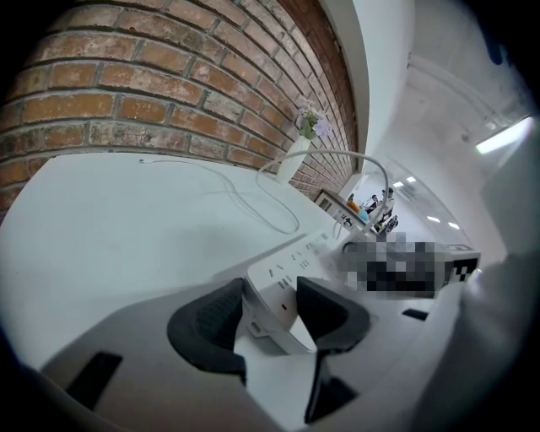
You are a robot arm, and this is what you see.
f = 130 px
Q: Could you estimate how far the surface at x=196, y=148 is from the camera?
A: about 0.301 meters
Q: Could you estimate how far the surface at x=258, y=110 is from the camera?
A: about 0.342 meters
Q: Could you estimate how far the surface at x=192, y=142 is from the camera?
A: about 0.282 meters
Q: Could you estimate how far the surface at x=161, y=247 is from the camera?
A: about 0.104 meters
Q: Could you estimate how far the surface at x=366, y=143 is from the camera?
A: about 1.064 meters
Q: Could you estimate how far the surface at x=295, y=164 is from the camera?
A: about 0.492 meters
